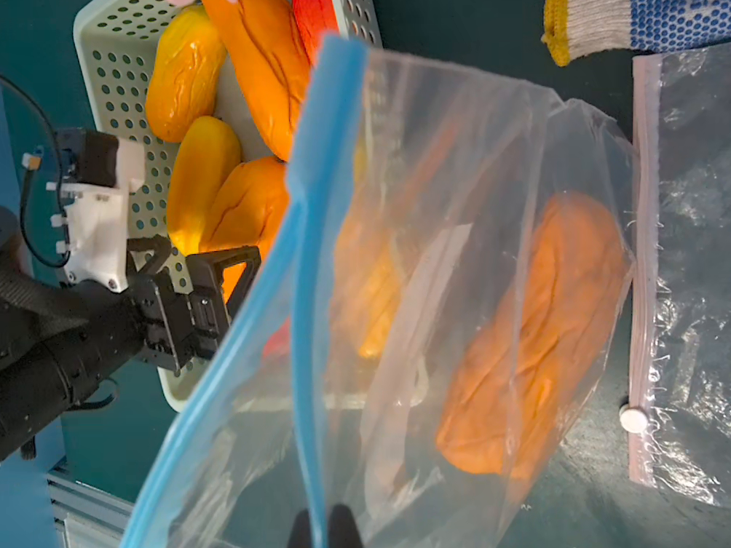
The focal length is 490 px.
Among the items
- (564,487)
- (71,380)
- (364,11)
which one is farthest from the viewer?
(564,487)

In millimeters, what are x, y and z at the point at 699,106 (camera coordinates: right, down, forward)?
(188, -89, 301)

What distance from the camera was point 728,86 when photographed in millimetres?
294

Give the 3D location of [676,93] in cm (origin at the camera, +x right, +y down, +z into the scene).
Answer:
(17.8, -9.8, 30.4)

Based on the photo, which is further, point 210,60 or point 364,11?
point 210,60

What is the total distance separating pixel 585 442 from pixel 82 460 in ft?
2.126

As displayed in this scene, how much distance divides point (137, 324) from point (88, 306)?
0.117 feet

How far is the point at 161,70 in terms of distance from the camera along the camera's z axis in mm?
392

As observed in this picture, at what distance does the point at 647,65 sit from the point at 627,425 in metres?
0.213

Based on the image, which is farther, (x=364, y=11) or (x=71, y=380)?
(x=364, y=11)

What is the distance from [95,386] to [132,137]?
24.2 centimetres

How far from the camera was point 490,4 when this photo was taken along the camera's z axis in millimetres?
334

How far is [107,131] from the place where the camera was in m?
0.400

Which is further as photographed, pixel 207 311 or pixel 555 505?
pixel 555 505

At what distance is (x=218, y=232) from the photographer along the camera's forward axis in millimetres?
401

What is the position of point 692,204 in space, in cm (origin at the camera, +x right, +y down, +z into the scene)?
(19.0, -3.8, 31.2)

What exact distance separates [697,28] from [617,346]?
0.590ft

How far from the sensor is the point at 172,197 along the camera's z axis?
1.346 ft

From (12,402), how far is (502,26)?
354mm

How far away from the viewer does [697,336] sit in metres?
0.325

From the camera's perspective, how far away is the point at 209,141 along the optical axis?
401 mm

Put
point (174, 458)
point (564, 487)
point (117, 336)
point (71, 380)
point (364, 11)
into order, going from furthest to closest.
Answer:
point (564, 487) → point (364, 11) → point (117, 336) → point (71, 380) → point (174, 458)

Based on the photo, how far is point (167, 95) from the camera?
1.300 feet
